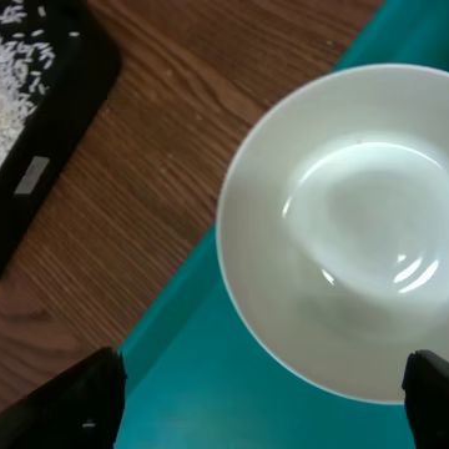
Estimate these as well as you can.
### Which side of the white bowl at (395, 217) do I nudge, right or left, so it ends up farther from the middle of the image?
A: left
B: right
A: left

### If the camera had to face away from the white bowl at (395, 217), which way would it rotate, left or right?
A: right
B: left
B: left

